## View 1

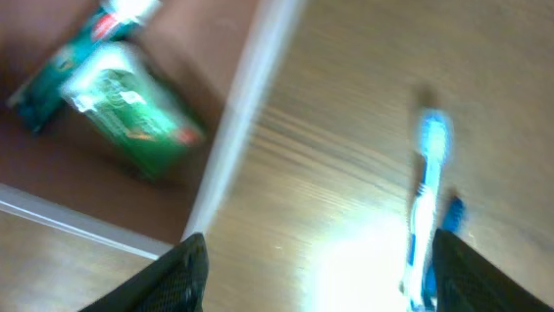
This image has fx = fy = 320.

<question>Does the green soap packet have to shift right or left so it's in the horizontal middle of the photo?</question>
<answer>right</answer>
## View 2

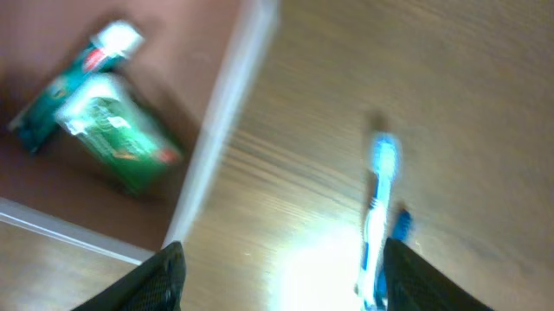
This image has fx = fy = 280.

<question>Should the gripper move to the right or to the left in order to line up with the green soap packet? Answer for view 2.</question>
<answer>left</answer>
